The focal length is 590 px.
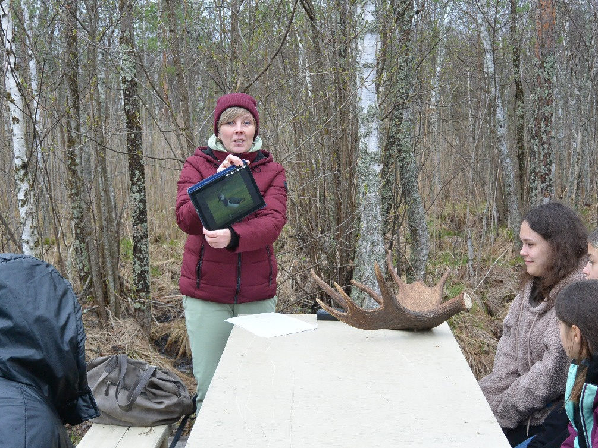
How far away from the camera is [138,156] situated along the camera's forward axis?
4494 mm

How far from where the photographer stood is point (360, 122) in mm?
3796

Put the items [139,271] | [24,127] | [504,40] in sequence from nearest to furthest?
[24,127], [139,271], [504,40]

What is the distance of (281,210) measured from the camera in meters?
2.89

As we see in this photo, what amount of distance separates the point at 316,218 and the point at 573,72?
229 inches

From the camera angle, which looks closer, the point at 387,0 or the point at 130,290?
the point at 387,0

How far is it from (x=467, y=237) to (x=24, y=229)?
3.82 metres

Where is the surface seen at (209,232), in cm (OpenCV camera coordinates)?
(-39, 3, 257)

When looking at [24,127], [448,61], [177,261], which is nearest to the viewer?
[24,127]

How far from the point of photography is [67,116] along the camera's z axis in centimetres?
490

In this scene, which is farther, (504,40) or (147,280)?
(504,40)

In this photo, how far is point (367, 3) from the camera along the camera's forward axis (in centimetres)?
371

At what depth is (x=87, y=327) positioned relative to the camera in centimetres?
505

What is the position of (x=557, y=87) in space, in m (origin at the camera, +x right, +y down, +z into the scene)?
(3.96, -2.09, 8.95)

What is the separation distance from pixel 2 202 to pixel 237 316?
403cm

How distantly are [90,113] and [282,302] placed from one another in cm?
292

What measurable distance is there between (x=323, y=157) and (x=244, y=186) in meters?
1.86

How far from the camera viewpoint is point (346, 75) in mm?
4162

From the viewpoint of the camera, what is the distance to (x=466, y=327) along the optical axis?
459 centimetres

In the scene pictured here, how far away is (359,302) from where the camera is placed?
4106 mm

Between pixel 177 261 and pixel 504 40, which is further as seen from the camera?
pixel 504 40

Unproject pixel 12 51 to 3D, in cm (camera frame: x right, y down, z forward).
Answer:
(-176, -107, 367)

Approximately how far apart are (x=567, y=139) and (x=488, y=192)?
6058mm
